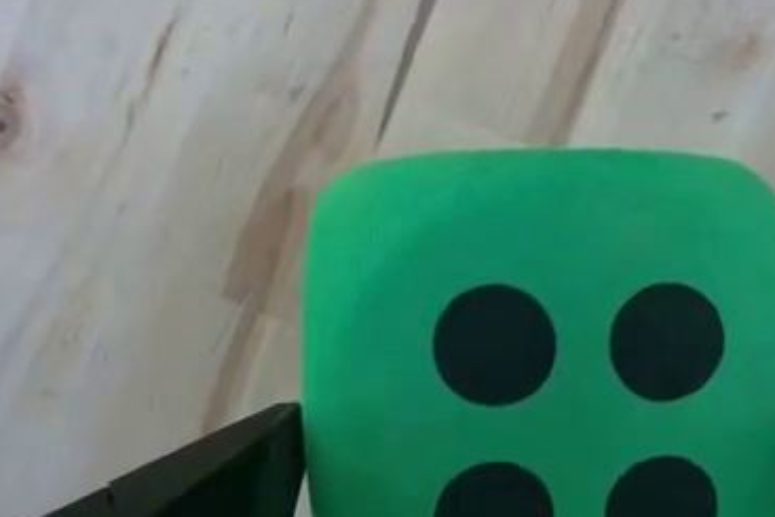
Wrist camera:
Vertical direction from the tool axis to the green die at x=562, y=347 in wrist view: up
